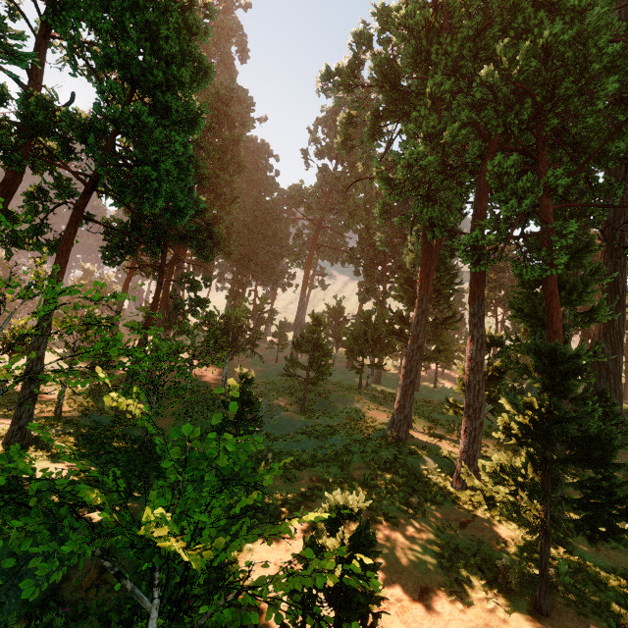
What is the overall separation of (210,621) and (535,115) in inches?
637

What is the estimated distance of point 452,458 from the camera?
14289 millimetres

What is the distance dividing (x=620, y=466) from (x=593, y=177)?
12735mm

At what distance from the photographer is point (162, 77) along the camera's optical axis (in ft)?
44.4

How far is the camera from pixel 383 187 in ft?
42.0

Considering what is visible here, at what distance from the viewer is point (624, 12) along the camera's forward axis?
20.9 meters

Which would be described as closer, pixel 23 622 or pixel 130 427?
pixel 23 622

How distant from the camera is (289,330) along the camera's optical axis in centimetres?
6712

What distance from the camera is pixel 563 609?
7285mm

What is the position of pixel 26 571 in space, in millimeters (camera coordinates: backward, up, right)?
(-6527, -5354, -5966)

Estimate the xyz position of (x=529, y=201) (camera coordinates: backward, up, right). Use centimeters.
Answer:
(-905, 324, 621)

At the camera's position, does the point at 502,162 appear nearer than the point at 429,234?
Yes

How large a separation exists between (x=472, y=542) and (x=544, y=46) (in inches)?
603

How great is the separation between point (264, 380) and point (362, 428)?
69.4ft

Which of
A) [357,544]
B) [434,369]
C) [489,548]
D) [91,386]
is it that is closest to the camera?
[357,544]

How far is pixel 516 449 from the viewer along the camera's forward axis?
17.9 metres

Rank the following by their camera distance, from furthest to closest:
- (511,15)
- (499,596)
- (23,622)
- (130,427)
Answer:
(130,427), (511,15), (499,596), (23,622)

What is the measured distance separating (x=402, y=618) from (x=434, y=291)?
91.6 ft

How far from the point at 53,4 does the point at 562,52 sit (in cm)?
2010

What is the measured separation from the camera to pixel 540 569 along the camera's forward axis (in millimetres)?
7262

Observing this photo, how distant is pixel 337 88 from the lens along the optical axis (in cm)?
1526

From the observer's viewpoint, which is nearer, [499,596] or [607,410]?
[499,596]

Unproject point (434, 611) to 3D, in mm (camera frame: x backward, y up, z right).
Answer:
(-7070, -6706, 2707)
